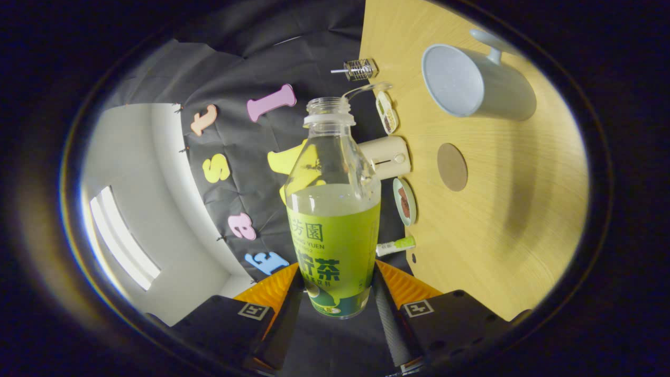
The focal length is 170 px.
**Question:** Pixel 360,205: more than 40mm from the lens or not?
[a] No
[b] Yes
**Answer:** b

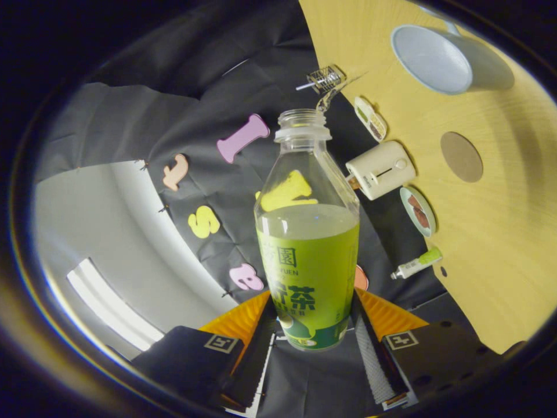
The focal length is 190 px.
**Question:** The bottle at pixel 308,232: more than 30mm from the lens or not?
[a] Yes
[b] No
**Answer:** a

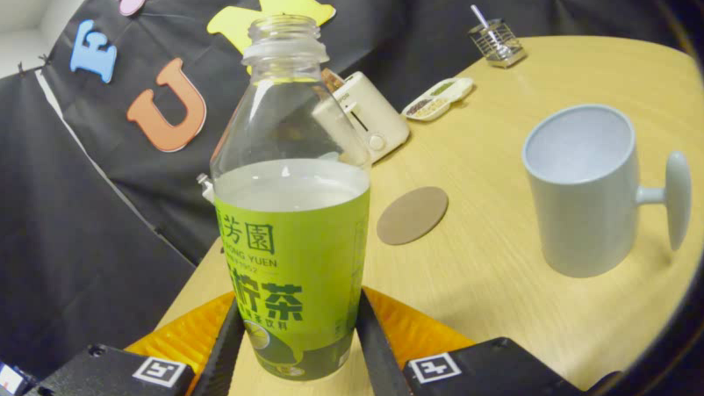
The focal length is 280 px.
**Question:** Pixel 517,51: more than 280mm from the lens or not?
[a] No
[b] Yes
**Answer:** b

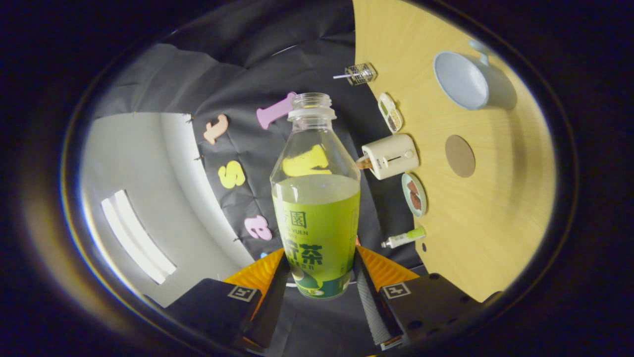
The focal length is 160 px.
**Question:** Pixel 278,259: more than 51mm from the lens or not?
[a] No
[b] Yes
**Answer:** b

